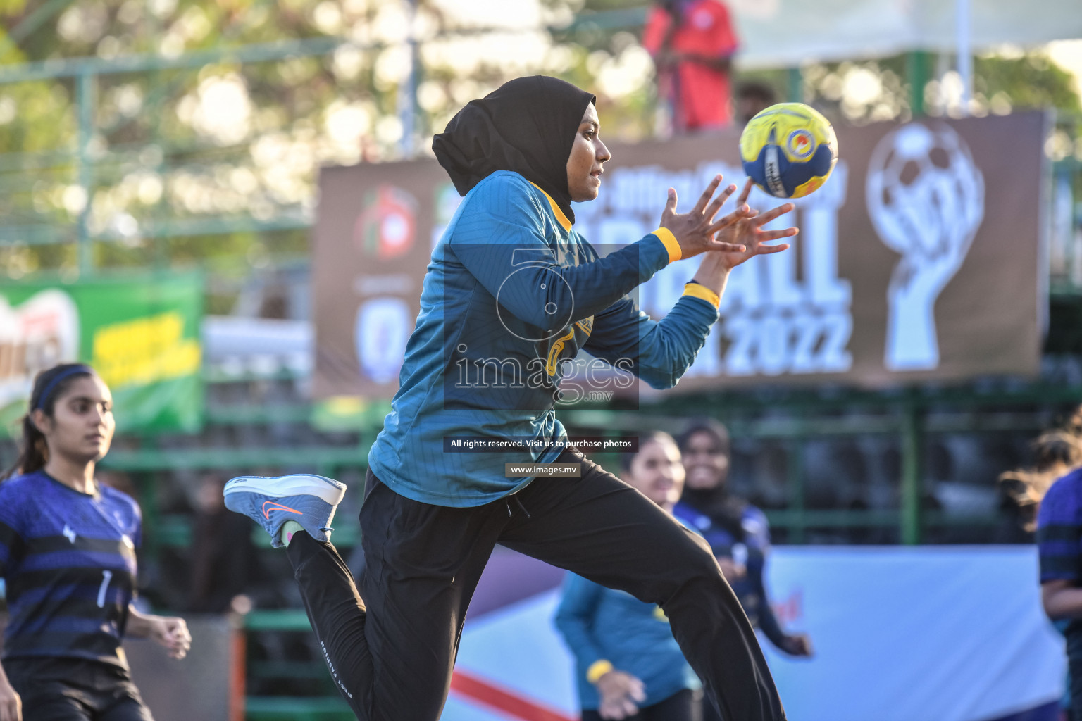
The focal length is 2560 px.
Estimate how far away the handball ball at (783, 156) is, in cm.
772.7
